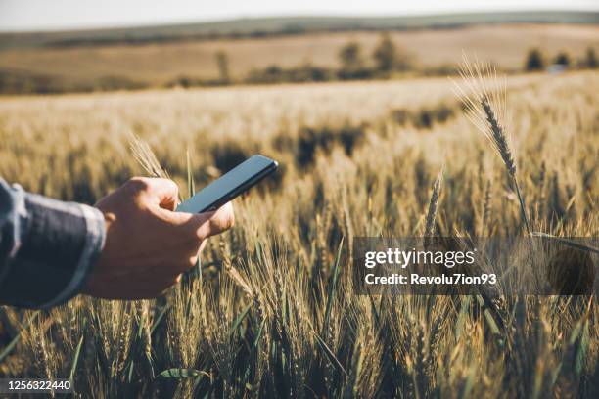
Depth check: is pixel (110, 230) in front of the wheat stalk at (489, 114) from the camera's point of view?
Yes.
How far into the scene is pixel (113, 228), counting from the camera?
25.9 inches.
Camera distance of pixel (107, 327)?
29.0 inches.
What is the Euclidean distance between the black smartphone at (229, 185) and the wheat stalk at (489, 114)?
10.4 inches.
